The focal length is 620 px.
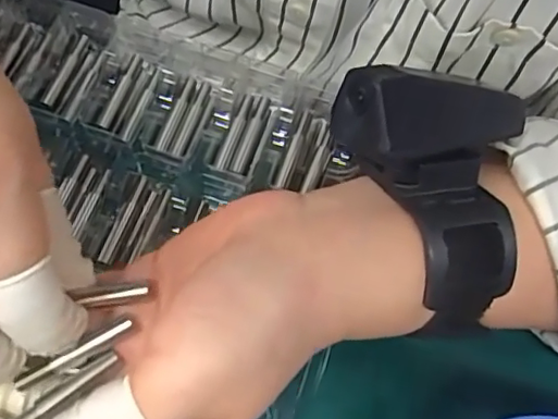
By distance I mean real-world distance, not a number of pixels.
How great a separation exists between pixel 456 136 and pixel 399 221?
0.122 feet

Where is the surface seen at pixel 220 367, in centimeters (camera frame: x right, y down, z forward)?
(-1.6, 4.4, 17.6)

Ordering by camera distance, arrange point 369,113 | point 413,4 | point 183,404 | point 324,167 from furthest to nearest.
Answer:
point 324,167, point 413,4, point 369,113, point 183,404

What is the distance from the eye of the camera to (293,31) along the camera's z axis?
337 mm

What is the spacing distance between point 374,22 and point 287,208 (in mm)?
121

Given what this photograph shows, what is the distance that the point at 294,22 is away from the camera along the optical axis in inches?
12.82

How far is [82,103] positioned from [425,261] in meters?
0.18

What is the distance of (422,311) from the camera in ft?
0.68

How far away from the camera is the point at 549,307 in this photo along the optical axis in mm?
225

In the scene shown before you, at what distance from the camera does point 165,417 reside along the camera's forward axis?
0.576 ft

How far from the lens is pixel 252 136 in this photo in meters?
0.30

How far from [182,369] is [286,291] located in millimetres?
37

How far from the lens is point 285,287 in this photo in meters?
0.18

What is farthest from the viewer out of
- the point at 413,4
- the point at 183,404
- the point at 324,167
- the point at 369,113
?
the point at 324,167

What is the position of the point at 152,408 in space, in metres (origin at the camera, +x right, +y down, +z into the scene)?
(-0.035, 0.055, 0.175)

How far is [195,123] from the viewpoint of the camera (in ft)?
0.98

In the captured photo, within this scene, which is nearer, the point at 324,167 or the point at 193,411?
the point at 193,411

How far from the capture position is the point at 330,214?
0.20 meters

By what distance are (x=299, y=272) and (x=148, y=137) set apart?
0.440 feet

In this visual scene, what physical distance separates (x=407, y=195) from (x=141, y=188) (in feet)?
0.41

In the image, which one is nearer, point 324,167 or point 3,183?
point 3,183

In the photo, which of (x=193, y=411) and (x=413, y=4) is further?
(x=413, y=4)

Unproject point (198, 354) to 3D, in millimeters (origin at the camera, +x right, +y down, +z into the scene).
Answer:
(-22, 40, 175)
